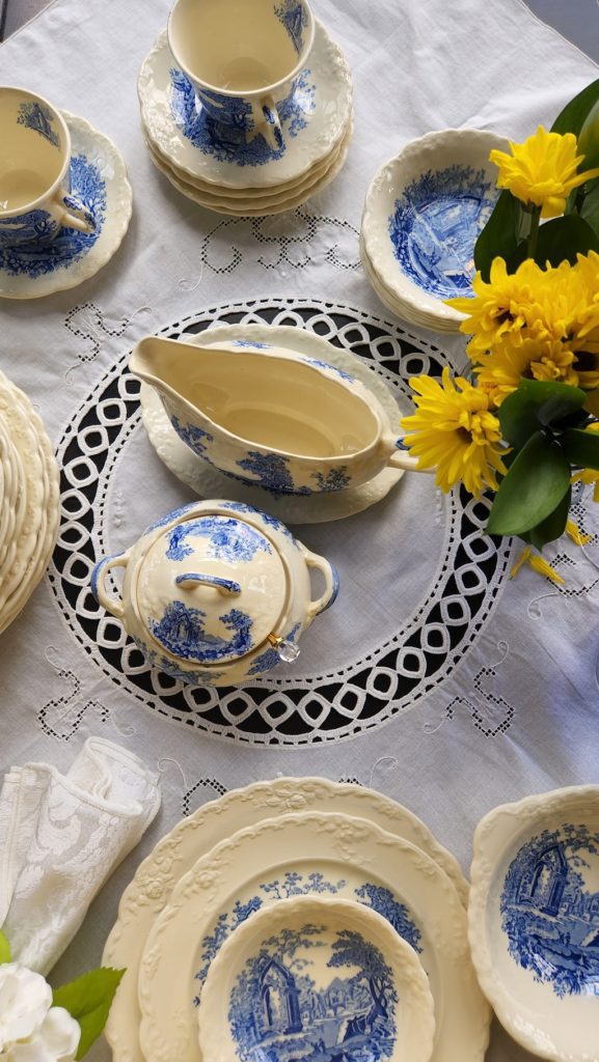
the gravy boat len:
206 mm
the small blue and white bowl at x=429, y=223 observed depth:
1035 mm
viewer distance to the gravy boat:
996 mm
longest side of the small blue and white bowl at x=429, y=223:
139 mm
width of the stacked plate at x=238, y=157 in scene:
149 mm
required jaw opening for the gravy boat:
94 mm
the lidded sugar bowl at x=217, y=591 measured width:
155 mm
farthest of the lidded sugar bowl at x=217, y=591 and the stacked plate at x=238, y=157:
The stacked plate
